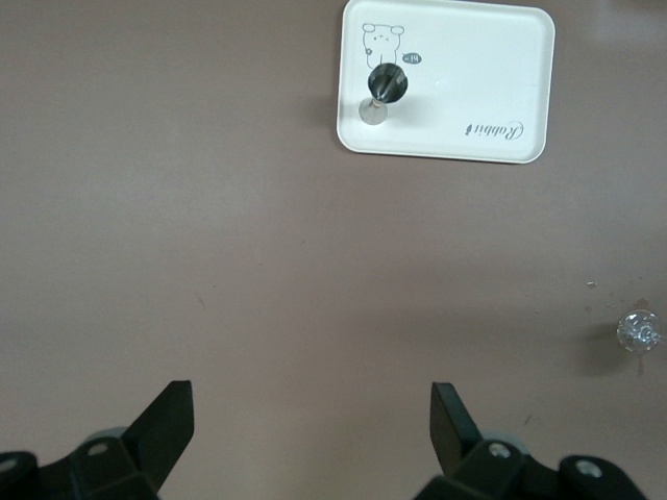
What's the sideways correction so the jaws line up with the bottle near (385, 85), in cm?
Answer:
Right 6.6 centimeters
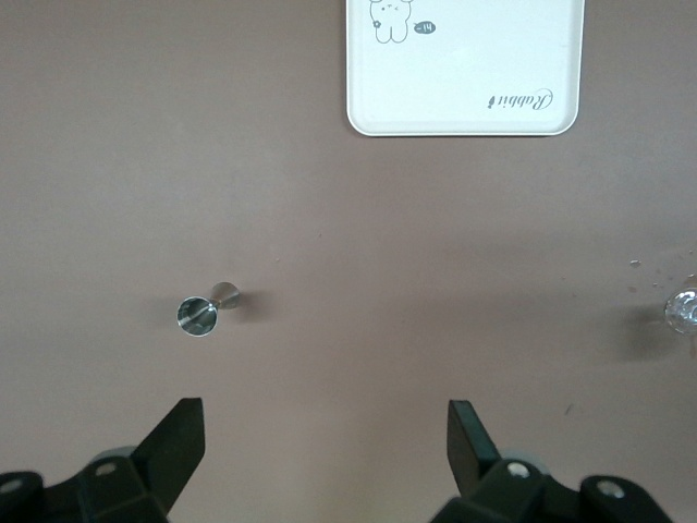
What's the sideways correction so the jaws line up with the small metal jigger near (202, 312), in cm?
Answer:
Left 16.5 centimeters
